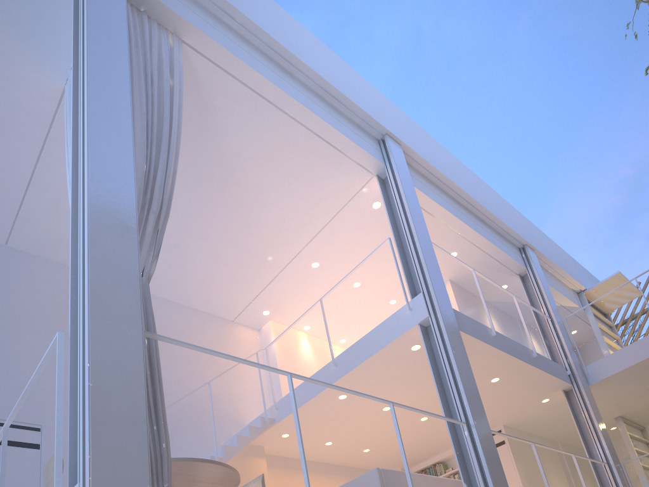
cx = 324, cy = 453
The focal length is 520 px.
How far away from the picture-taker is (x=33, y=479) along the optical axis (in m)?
2.97

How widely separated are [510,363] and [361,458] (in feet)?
5.56

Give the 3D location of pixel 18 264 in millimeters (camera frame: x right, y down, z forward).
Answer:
(-2005, -1233, 3412)

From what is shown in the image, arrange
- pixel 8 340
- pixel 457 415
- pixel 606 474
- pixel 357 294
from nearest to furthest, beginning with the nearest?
pixel 457 415 → pixel 8 340 → pixel 606 474 → pixel 357 294

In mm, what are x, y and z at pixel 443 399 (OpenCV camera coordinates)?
(645, -289, 2815)

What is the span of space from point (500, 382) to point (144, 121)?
282 cm

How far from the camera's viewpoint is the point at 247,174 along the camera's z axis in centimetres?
323

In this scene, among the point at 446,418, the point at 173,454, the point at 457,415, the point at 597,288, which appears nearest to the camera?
the point at 446,418

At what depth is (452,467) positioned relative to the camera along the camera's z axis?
5.18 metres

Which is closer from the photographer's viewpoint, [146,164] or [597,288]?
[146,164]

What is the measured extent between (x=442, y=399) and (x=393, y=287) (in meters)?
2.03

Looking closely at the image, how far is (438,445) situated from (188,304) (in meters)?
2.54

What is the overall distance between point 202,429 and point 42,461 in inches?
44.9

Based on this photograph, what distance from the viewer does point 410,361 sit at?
334 centimetres

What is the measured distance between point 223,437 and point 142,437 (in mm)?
2646

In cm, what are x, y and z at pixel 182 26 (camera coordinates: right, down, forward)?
(-66, -200, 245)

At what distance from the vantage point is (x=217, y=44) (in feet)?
8.34

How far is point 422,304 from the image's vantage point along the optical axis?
2.96 metres

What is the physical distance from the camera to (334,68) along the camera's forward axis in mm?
3165

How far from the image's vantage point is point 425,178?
375 cm

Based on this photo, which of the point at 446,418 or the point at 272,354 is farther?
the point at 272,354

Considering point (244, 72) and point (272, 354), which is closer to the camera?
point (244, 72)

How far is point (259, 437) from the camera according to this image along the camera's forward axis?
404 cm
